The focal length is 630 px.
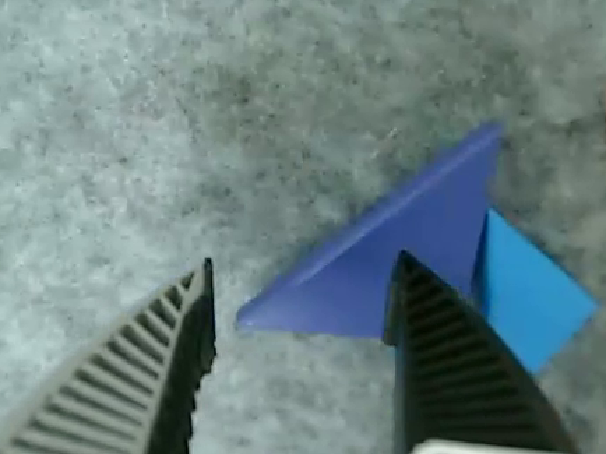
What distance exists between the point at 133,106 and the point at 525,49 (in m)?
0.078

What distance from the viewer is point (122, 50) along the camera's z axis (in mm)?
120

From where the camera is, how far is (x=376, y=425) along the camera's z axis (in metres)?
0.144

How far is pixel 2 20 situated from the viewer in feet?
0.385

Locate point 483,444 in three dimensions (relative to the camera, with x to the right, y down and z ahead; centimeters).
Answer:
(2.2, 2.7, 8.2)

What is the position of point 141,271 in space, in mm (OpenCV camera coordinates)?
(-33, 9, 130)

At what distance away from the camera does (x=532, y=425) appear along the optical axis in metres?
0.086

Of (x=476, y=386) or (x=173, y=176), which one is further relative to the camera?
(x=173, y=176)

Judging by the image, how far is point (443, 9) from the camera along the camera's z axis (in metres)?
0.123

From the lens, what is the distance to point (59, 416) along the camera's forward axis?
0.084m

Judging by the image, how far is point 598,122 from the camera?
13.0cm

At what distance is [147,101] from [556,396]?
10.8 centimetres

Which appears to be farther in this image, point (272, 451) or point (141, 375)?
point (272, 451)

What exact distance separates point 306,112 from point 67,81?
0.047 meters

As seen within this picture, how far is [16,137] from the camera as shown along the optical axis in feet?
0.401

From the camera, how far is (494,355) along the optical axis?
99 mm

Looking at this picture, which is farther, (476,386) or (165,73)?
(165,73)

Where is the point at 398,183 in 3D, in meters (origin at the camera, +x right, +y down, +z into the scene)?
(0.019, -0.009, 0.130)

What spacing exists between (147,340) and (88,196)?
0.132 ft

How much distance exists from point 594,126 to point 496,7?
0.031 meters
